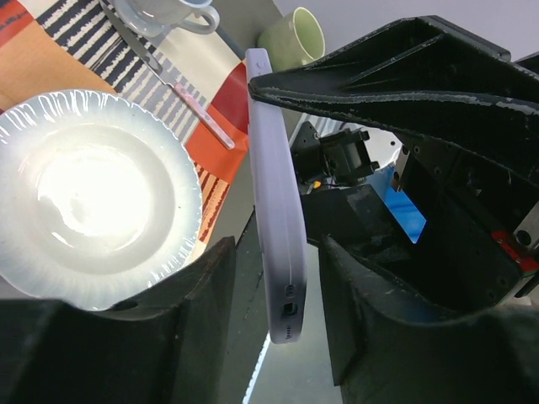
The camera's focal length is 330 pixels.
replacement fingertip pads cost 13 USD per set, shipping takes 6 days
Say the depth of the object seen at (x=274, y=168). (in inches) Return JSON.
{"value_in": 4.2}
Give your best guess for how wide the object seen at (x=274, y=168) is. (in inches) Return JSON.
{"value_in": 0.5}
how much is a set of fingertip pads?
13 USD
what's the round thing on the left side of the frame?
a white plate with a scalloped rim
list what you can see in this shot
A white plate, a knife, a clear cup, a green cup, a striped patterned cloth, a long pale box-like object and black gripper parts.
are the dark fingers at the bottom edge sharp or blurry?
They're blurry and out of focus, while the middle of the scene is fairly clear.
